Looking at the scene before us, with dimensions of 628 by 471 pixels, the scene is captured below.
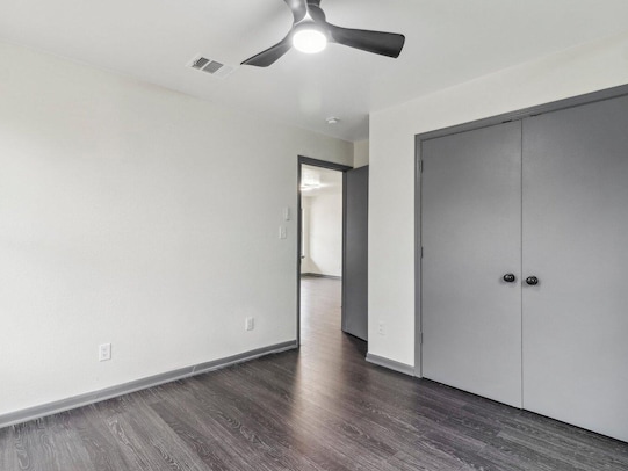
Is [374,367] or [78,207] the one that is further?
[374,367]

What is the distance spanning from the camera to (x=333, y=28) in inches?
66.2

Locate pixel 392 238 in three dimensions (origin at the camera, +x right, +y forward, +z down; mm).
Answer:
(742, 3286, 28)

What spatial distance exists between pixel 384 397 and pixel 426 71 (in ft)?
8.18

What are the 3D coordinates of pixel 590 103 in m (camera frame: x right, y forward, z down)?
(1.75, 2.23, -0.84)

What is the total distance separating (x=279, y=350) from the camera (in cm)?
372

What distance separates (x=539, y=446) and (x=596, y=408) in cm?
47

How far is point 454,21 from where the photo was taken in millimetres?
2021

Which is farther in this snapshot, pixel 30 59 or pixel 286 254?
pixel 286 254

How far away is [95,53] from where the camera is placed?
7.86ft

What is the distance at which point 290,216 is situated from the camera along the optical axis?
3.87 metres

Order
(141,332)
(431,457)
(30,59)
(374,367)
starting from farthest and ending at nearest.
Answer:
1. (374,367)
2. (141,332)
3. (30,59)
4. (431,457)

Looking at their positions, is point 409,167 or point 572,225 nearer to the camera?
point 572,225

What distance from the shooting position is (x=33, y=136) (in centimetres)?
233

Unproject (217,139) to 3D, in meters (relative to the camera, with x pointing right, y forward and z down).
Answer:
(-0.90, 3.28, -0.89)

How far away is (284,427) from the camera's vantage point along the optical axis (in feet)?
7.41

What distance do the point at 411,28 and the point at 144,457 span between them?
9.56ft

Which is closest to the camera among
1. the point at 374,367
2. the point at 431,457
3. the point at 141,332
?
the point at 431,457

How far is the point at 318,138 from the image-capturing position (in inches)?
163

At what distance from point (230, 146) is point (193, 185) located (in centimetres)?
55

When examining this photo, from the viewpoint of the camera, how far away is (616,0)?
72.1 inches

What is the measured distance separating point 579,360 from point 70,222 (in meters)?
3.55

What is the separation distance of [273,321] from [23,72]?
2.85 meters
